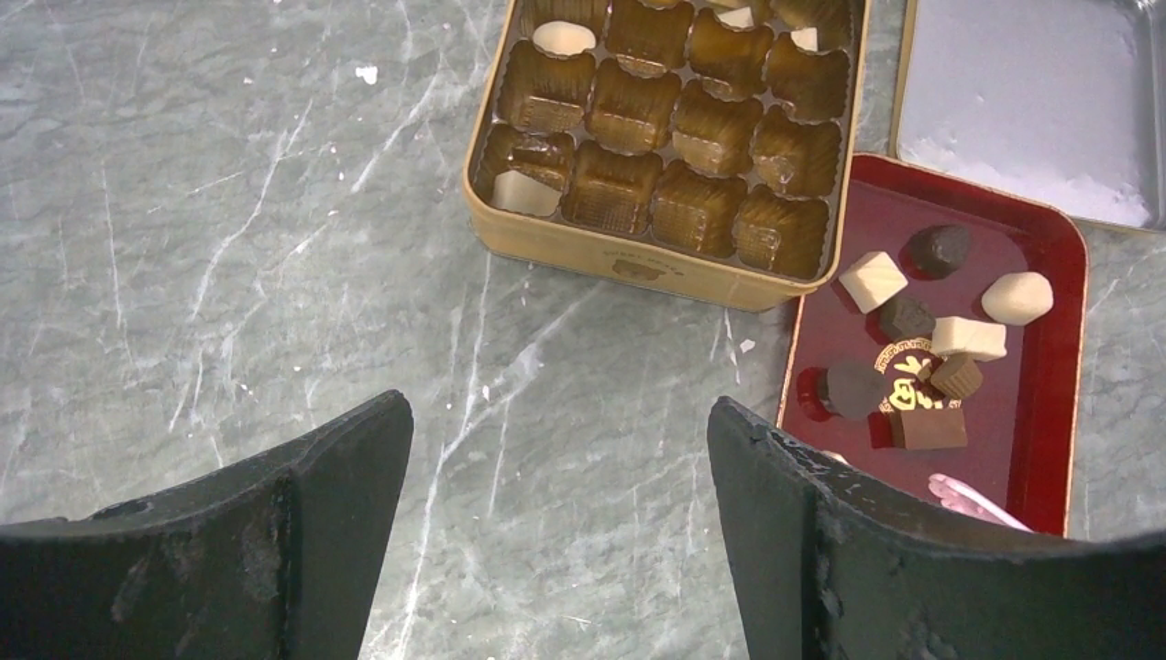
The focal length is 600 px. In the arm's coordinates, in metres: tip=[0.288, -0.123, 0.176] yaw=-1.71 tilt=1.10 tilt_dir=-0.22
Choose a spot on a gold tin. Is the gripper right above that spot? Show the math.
Gold tin: at (605, 255)
Spot straight below the gripper: (518, 431)
Offset right in the image ≈ 0.038 m
Offset up in the image ≈ 0.085 m
Image right, in the arm's axes = (cos(yaw), sin(yaw)) = (cos(-1.71), sin(-1.71)) = (-0.139, -0.990)
Image up, in the arm's axes = (-sin(yaw), cos(yaw)) = (0.990, -0.139)
Move = offset right * image right + offset up * image up = 0.038 * (-0.139, -0.990) + 0.085 * (0.990, -0.139) = (0.079, -0.049) m
Target = tip + move = (0.288, -0.123) + (0.079, -0.049) = (0.367, -0.172) m
Distance to move = sqrt(0.079^2 + (-0.049)^2) = 0.093 m
Lined up (within 0.02 m)? 0.093 >= 0.02, so no
